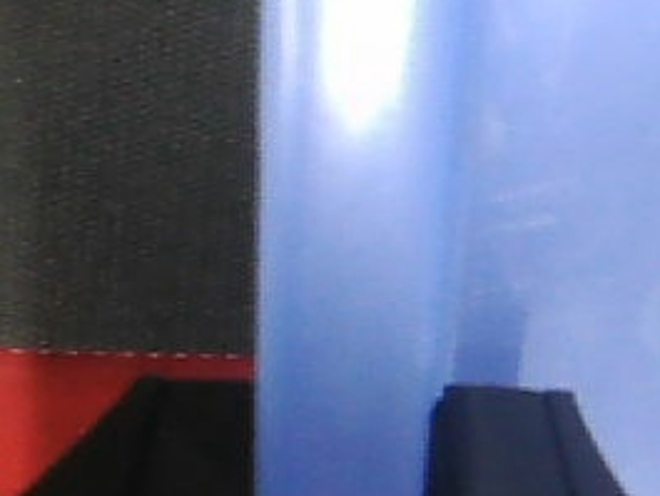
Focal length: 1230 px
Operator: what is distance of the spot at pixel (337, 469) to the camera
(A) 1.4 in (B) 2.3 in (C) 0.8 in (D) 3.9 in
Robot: (D) 3.9 in
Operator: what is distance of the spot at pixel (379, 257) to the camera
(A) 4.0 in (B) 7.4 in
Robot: (A) 4.0 in
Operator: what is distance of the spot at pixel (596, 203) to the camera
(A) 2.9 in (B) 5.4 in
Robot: (B) 5.4 in
